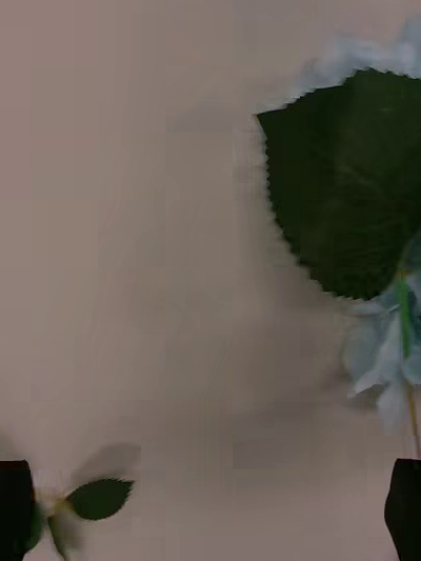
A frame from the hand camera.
What's the z-distance of the spot at (226,453) from the camera? Roughly 29.1 centimetres
I need to know which of the spot at (218,425) and the spot at (92,117) is farther from the camera. The spot at (218,425)
How far off is the spot at (349,321) from whoever took this picture? Roughly 27.5 centimetres
How far into the scene is the spot at (93,142), counting from the camera? Roughly 22.2 centimetres
how far away is the spot at (28,361) from the camera in this shot Roughly 25.1 centimetres
